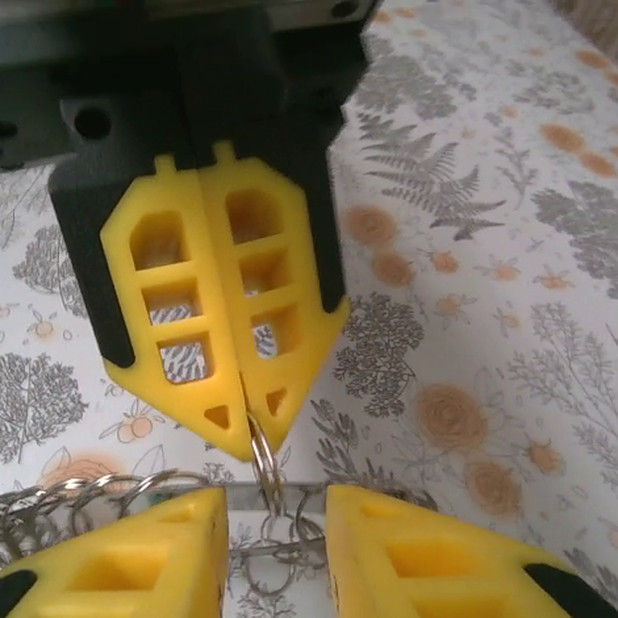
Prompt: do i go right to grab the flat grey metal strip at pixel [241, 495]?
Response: No

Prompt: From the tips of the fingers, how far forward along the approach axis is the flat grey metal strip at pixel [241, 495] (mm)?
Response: 114

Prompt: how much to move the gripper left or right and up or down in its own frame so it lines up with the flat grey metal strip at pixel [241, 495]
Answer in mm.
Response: left by 14, then down by 108

